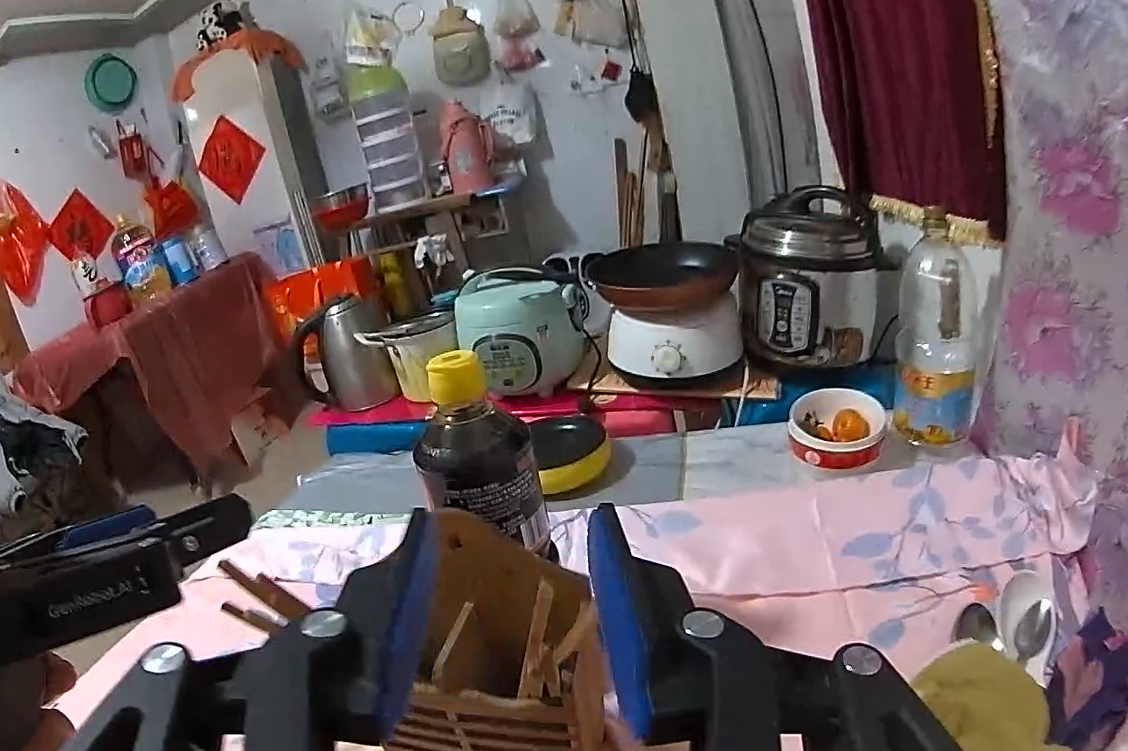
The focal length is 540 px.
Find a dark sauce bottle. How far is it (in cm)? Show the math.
Location: (474, 459)
Endpoints: (421, 475), (531, 450)
Apparent size = √((531 - 421)² + (475 - 450)²) = 113 px
Real size ≈ 6.8 cm
Distance = focal length · real size / apparent size = 540 · 6.8 / 113 = 32.5 cm
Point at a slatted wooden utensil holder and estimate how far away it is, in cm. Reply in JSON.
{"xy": [465, 727], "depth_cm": 26.5}
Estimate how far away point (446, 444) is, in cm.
31.6
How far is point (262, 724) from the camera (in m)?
0.060
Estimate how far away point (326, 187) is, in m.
2.415
